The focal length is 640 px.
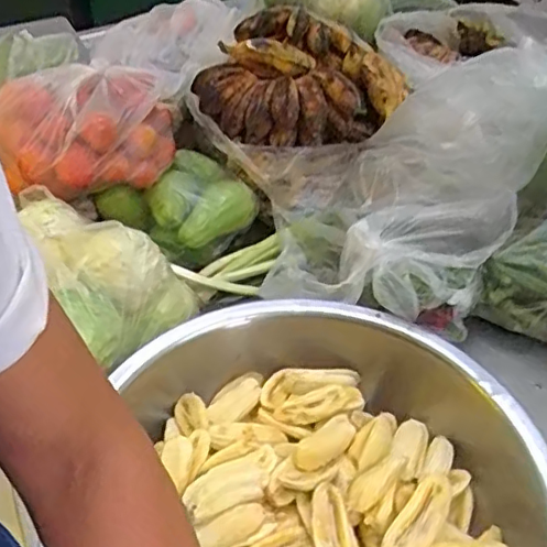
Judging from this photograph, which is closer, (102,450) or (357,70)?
(102,450)

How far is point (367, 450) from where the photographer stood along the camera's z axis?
661 millimetres

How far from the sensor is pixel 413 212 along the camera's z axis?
2.529ft

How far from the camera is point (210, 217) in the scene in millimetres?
870

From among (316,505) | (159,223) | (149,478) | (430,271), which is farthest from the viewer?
(159,223)

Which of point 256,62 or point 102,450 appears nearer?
point 102,450

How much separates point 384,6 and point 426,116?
1.007 ft

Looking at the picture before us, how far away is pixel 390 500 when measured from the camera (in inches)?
23.51

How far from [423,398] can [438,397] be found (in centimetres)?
1.8

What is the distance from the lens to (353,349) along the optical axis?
726 mm

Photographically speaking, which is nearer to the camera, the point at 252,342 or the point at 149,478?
the point at 149,478

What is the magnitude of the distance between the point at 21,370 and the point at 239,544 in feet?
1.002

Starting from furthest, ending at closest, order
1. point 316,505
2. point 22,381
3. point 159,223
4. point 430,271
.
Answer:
1. point 159,223
2. point 430,271
3. point 316,505
4. point 22,381

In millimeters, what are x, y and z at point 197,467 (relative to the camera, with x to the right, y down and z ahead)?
(-72, 183, 598)

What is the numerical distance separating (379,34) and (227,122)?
0.295 metres

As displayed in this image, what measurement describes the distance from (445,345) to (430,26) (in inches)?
23.31

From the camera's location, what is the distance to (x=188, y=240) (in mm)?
868

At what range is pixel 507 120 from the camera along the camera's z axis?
29.79 inches

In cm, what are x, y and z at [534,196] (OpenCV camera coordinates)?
(35.3, -10.4, 88.3)

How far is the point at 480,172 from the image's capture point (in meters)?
0.759

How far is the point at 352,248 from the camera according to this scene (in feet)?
2.443

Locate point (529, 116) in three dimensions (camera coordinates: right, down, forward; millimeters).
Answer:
(297, -182, 759)

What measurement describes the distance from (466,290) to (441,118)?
208 millimetres
